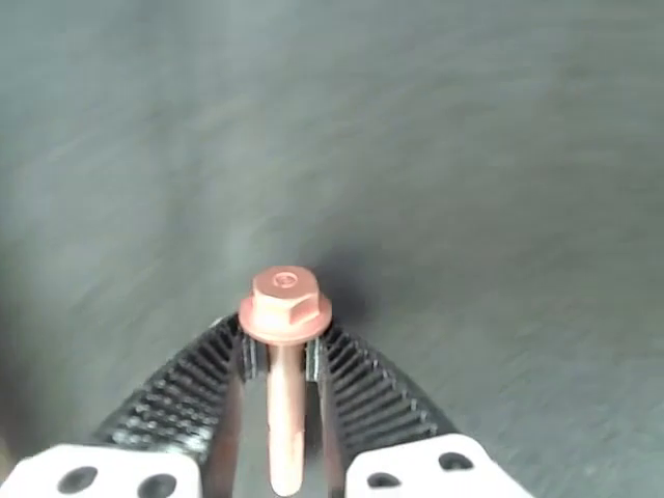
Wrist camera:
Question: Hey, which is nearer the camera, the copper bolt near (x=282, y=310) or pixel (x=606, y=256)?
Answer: copper bolt near (x=282, y=310)

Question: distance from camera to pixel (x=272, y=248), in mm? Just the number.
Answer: 138

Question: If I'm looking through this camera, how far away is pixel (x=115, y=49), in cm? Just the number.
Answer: 11.7

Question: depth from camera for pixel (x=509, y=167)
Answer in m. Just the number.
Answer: 0.123

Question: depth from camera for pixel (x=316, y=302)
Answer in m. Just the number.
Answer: 0.113

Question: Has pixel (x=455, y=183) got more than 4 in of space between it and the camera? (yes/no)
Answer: Yes.

